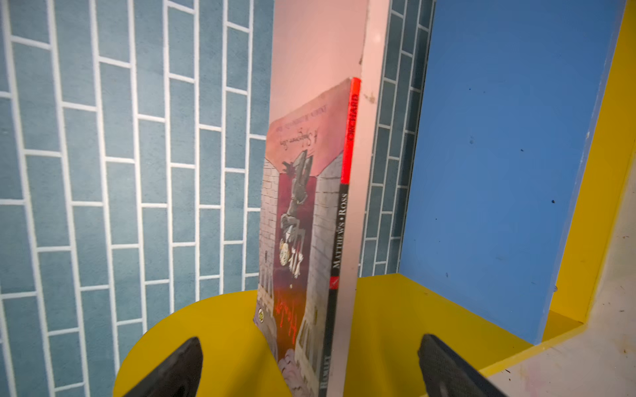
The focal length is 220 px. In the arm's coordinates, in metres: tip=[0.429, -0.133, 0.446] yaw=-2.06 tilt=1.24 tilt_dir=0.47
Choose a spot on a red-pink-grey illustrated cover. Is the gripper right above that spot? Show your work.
Red-pink-grey illustrated cover: pixel (295, 223)
Spot straight below the gripper: (600, 283)
Error right in the picture ≈ -0.052 m
Error up in the picture ≈ 0.048 m
Picture right, in the arm's axes = (cos(yaw), sin(yaw)) = (cos(-2.06), sin(-2.06)) = (-0.470, -0.883)
Picture up, in the arm's axes = (-sin(yaw), cos(yaw)) = (0.883, -0.470)
Move = error right × picture right + error up × picture up = -0.052 × (-0.470, -0.883) + 0.048 × (0.883, -0.470) = (0.067, 0.023) m
Target = tip + move = (0.429, -0.133) + (0.067, 0.023) = (0.496, -0.110) m
Length of the move = √(0.067² + 0.023²) = 0.071 m
Lined up (within 0.02 m)? 0.071 ≥ 0.02, so no
